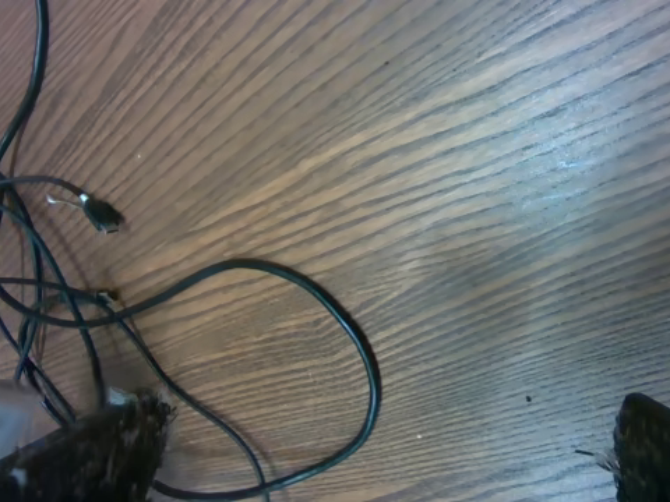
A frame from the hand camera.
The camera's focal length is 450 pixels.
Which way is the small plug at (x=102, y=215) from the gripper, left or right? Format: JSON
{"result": "left"}
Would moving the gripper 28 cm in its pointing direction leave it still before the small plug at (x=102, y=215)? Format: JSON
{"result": false}
